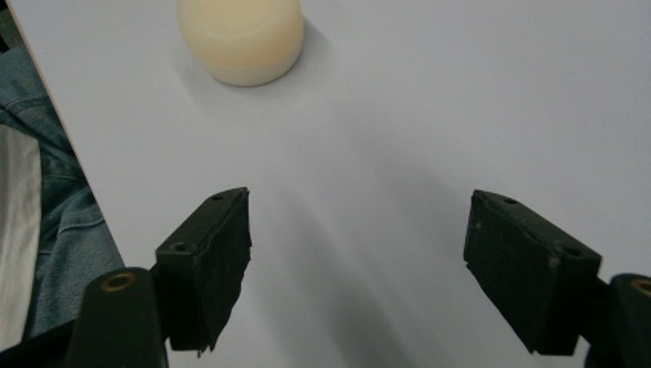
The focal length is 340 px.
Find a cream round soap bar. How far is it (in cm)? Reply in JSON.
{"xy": [243, 34], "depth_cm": 16.3}
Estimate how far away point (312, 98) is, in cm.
18.2
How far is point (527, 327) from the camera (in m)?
0.072
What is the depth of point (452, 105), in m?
0.175
